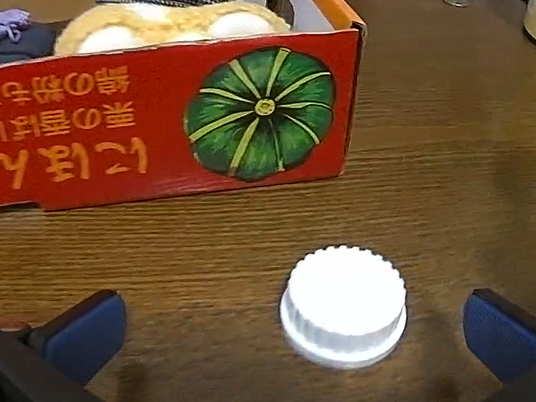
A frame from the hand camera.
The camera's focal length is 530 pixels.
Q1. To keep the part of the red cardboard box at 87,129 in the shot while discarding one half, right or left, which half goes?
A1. Right.

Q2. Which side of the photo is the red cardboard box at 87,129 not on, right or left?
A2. Right.

